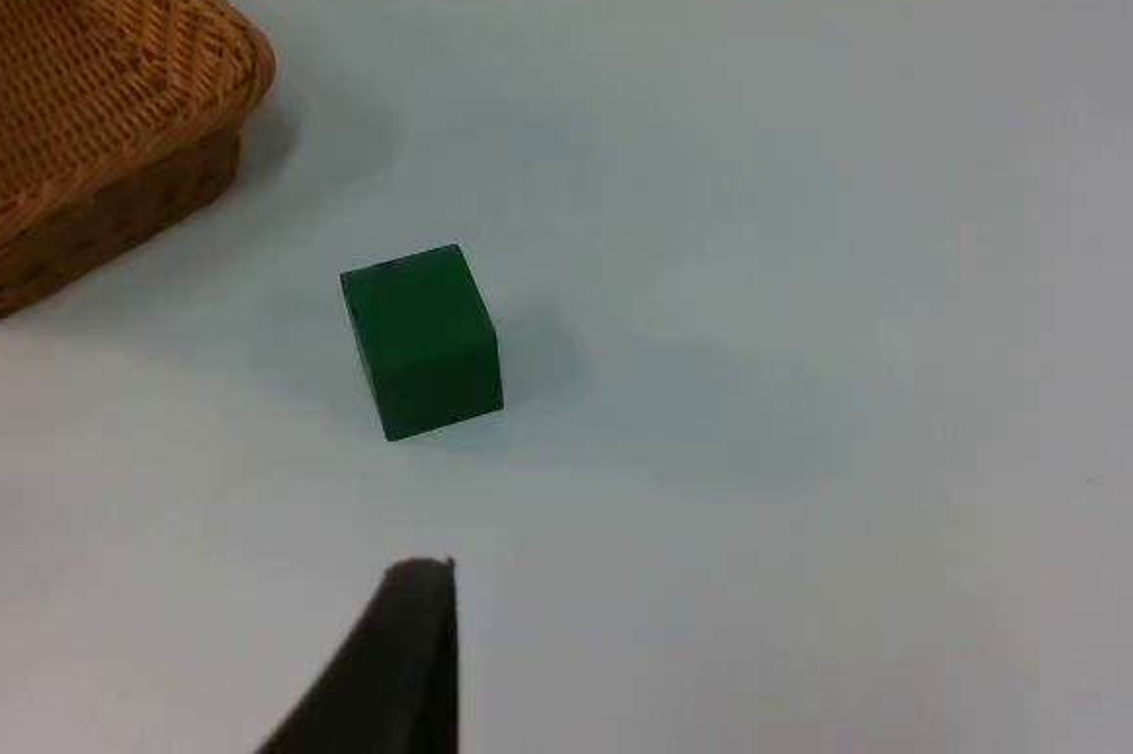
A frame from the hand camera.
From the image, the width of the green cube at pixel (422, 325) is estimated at 4.9 cm.
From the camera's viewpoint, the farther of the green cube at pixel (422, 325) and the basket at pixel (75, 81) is the basket.
